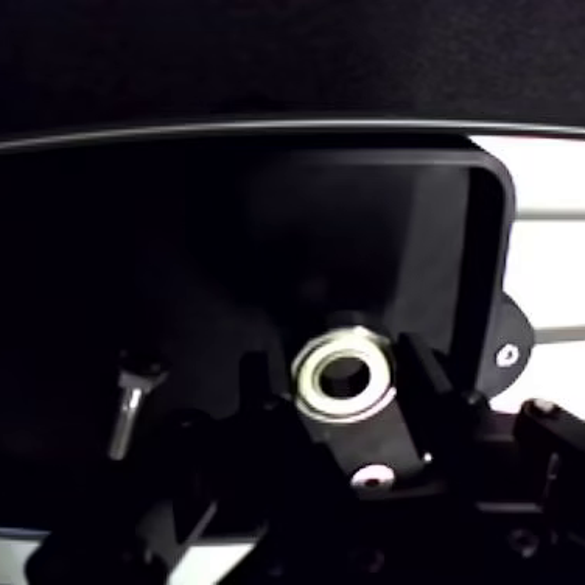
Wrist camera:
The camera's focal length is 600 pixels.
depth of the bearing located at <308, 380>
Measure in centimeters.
around 18 cm
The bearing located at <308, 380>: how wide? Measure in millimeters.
around 29 mm
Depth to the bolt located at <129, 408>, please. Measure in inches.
around 8 in
